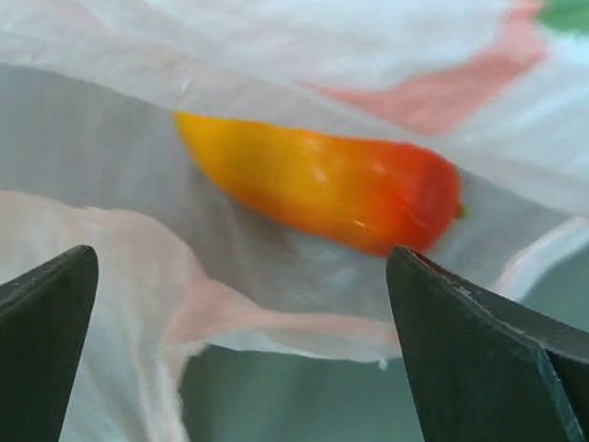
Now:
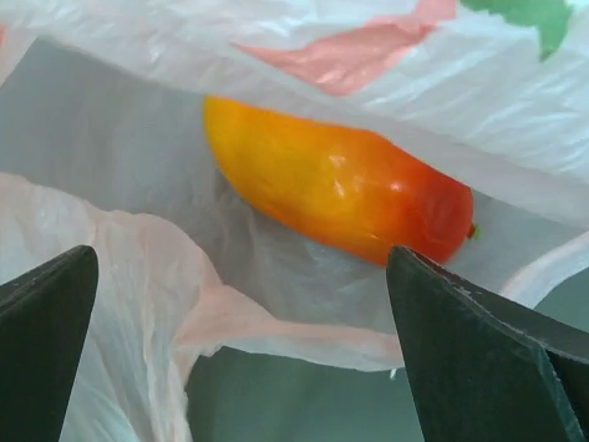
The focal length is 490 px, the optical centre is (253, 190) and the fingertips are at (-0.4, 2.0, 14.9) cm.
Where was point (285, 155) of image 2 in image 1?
[264, 144]
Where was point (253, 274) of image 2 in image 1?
[236, 267]
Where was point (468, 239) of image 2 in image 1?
[456, 220]
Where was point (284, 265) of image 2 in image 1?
[267, 257]
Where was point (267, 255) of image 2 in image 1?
[249, 248]
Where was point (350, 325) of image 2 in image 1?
[338, 314]
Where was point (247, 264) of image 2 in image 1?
[229, 257]
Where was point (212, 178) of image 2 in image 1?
[185, 171]
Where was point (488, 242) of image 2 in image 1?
[477, 222]
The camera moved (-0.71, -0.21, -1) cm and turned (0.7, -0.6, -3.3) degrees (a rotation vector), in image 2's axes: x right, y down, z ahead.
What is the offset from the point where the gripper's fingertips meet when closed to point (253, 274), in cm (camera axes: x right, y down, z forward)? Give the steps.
In image 1: (236, 267)
Lens distortion: small
With the camera's turn undone = (236, 267) rotated by (-0.7, 0.6, 3.3) degrees = (237, 272)
Parallax in x = 237 − 253 = -16 px
Pixels from centre = 237 − 253 = -16 px
Depth = (focal length × move right − pixels from centre × move ahead) / parallax = (490 × (-0.71) − (-16) × (-1)) / (-16) = (-347.9 − 16) / (-16) = -363.9 / (-16) = 22.7 cm
Right of the camera = (x − centre x) × depth / focal length = (253 − 253) × 22.7 / 490 = 0.0 cm
Down from the camera = (y − centre y) × depth / focal length = (274 − 190) × 22.7 / 490 = 3.9 cm
From the fingertips = (right, down, depth) − fingertips = (0.0, 3.9, 22.7) − (-0.4, 2.0, 14.9) = (0.4, 1.9, 7.8) cm
Between the fingers? no
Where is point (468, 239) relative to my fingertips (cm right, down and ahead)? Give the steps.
In image 1: (456, 220)
Lens distortion: small
With the camera's turn undone = (456, 220) rotated by (-0.7, 0.6, 3.3) degrees = (460, 238)
Parallax in x = 460 − 468 = -8 px, too small to triangulate
Depth by eye ≈ 20.4 cm
Right of the camera = (x − centre x) × depth / focal length = (468 − 253) × 20.4 / 490 = 9.0 cm
Down from the camera = (y − centre y) × depth / focal length = (239 − 190) × 20.4 / 490 = 2.0 cm
From the fingertips = (right, down, depth) − fingertips = (9.0, 2.0, 20.4) − (-0.4, 2.0, 14.9) = (9.4, 0.0, 5.5) cm
Between the fingers? no
